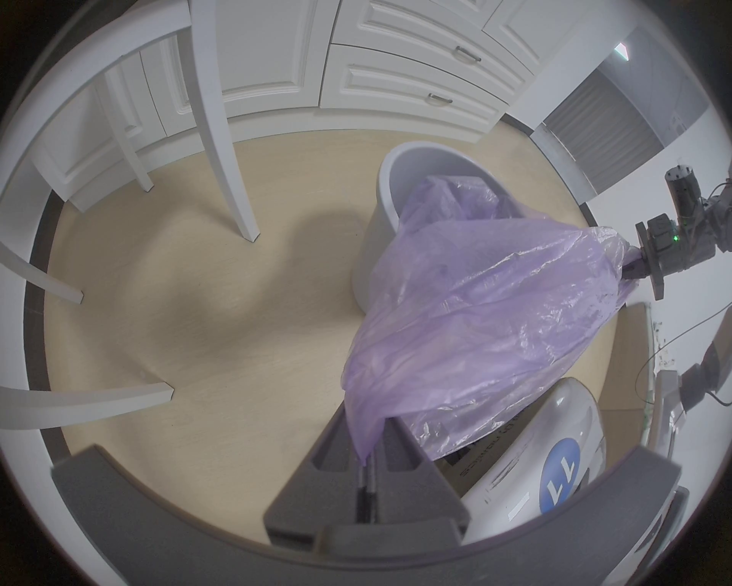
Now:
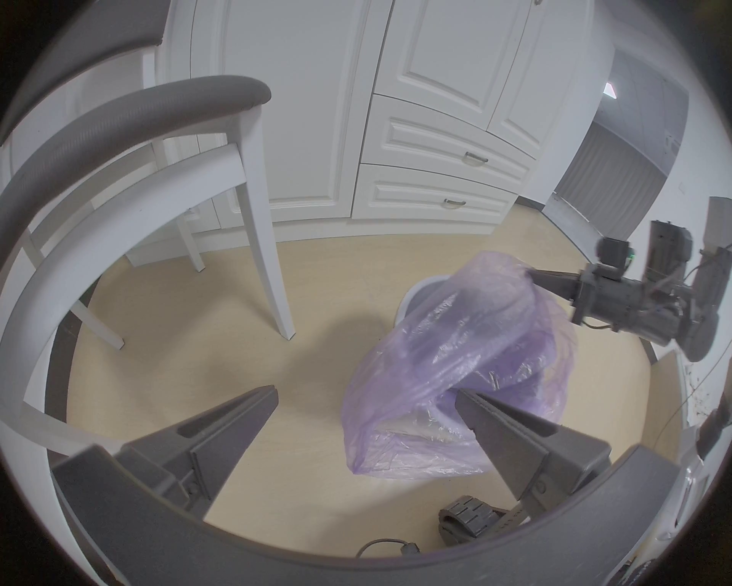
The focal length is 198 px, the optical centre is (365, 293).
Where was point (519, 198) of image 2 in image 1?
[507, 116]
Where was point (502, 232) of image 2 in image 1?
[488, 144]
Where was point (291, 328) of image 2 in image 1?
[254, 228]
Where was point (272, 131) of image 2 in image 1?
out of view
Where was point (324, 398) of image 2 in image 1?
[299, 300]
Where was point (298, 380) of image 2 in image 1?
[268, 283]
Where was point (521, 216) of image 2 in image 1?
[508, 135]
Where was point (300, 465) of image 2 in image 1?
[281, 377]
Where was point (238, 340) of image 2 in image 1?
[197, 252]
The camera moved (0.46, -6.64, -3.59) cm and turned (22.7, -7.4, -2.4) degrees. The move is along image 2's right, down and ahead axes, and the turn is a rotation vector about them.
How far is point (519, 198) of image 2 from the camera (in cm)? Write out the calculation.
In image 1: (507, 116)
Lens distortion: too large to triangulate
Depth by eye ≈ 150.8 cm
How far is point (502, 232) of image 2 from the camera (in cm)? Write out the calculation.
In image 1: (488, 144)
Lens distortion: too large to triangulate
Depth by eye ≈ 101.9 cm
